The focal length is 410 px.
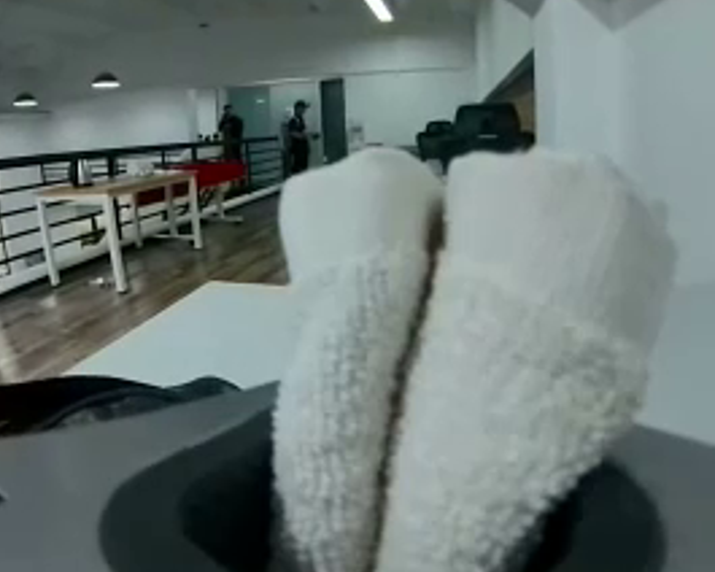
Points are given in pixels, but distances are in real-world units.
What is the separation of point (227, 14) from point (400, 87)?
263.3 cm

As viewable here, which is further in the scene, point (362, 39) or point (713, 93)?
point (362, 39)

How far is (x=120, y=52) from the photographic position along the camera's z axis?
14.636 ft

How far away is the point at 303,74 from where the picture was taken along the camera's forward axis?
4.842 metres

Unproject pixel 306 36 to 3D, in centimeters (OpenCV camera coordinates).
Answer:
(-74.1, -322.5, 466.5)

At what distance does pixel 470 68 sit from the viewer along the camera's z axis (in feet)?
14.611

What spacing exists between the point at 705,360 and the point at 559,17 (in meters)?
1.089

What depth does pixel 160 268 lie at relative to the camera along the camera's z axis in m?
3.299

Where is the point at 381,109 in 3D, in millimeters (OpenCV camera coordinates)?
(291, -2236, 4838)

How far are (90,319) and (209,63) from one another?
4121mm

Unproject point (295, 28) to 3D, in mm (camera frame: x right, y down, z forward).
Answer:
(-895, -3346, 4648)

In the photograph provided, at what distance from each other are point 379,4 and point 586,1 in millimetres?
4256

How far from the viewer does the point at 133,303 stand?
8.598 ft

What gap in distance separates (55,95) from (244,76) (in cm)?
286.0

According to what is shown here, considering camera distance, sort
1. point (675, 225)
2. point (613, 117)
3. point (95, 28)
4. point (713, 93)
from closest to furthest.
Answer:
point (713, 93) < point (675, 225) < point (613, 117) < point (95, 28)

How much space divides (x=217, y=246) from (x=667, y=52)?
3775 mm

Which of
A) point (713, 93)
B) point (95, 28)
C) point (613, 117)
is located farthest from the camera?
point (95, 28)

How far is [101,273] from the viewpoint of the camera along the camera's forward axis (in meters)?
3.220

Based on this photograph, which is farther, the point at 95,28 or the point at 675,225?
the point at 95,28

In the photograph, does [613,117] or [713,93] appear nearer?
[713,93]

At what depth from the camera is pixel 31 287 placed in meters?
2.896

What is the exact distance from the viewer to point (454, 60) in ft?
14.641

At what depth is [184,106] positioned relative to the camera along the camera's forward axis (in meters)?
4.574
